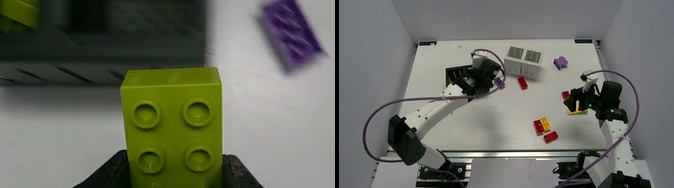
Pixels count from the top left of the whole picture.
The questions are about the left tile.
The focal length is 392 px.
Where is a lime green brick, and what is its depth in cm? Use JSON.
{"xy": [173, 136], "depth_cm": 12.8}
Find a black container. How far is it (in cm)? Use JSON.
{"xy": [31, 66], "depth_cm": 25.2}
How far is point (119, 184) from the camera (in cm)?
11.6
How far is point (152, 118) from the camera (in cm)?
12.6
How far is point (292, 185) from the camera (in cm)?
35.2
